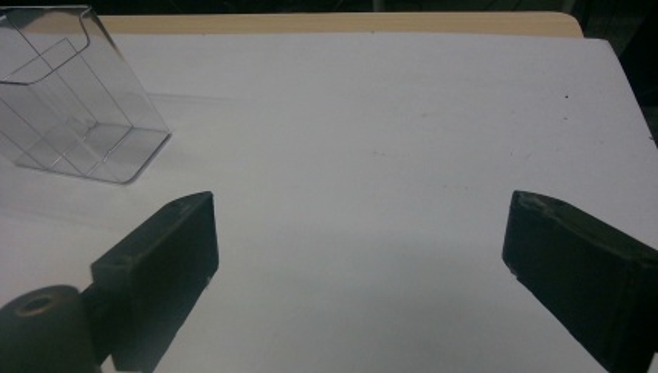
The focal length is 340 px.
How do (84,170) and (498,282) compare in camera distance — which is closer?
(498,282)

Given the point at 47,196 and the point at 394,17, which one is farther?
the point at 394,17

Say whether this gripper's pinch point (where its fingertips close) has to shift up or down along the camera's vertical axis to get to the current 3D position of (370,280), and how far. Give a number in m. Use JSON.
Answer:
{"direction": "down", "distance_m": 0.042}

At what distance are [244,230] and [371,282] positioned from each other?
82 millimetres

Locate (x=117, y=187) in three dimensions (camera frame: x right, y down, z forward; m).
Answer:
(-0.154, 0.001, 0.245)

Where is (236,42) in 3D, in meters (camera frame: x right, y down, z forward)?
(-0.100, -0.156, 0.366)

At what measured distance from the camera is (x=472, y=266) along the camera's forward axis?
17.1cm

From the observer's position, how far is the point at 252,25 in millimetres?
439

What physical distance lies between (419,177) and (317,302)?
99mm

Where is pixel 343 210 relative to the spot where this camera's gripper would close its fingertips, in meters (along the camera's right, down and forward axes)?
(0.000, 0.008, 0.092)

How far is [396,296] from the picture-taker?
16.7cm

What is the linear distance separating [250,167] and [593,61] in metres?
0.277

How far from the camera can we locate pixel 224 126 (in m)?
0.274

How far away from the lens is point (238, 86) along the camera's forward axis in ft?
1.014

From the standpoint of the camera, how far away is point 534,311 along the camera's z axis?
0.504ft

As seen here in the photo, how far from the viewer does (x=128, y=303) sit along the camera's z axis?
0.062 m

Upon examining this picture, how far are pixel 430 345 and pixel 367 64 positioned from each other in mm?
235

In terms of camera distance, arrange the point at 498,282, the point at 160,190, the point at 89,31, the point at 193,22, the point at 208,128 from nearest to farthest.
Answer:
the point at 498,282, the point at 89,31, the point at 160,190, the point at 208,128, the point at 193,22

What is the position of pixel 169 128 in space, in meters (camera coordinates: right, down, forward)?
(-0.133, -0.048, 0.282)

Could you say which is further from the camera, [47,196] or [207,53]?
[207,53]

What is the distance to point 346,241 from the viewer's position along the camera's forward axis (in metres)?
0.190

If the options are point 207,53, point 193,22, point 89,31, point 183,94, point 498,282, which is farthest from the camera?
point 193,22

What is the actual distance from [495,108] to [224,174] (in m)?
0.201

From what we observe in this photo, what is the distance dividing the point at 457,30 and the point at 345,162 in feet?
0.767

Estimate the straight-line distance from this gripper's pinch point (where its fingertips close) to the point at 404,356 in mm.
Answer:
82

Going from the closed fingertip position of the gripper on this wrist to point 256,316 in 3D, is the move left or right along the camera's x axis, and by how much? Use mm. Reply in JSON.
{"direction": "left", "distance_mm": 45}

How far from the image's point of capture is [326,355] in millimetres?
154
